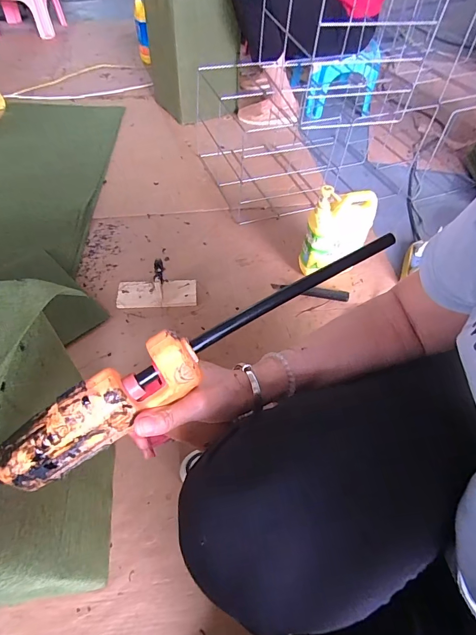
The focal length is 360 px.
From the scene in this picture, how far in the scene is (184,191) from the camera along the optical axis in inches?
47.11

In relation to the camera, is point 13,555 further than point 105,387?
Yes

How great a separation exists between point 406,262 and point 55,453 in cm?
97.5

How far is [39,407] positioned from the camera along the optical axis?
0.353 metres

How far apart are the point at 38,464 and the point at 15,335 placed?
130 mm

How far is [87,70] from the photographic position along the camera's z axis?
67.89 inches

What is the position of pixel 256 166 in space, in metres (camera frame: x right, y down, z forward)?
(0.061, -0.508, 1.257)

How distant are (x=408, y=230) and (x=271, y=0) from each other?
0.762 m

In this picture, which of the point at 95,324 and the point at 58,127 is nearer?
the point at 95,324

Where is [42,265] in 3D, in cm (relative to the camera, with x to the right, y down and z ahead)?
(-52.6, -13.5, 94.4)

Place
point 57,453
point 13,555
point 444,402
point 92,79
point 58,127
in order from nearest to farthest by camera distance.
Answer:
point 57,453, point 13,555, point 444,402, point 58,127, point 92,79

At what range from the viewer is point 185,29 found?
123.0 centimetres

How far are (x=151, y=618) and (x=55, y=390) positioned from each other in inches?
16.07

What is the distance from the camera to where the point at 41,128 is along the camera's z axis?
4.700 ft

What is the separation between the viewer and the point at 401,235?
108.9cm

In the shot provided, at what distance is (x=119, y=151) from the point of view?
130.4cm

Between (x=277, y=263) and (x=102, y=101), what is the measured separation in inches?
45.80

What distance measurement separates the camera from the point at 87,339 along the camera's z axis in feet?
2.668

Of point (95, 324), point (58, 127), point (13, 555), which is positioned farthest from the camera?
point (58, 127)

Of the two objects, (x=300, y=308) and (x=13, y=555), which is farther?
(x=300, y=308)

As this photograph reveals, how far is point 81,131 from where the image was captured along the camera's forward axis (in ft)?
4.916

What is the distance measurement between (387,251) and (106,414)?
976mm

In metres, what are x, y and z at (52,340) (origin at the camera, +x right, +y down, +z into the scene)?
(-0.220, 0.029, 0.413)
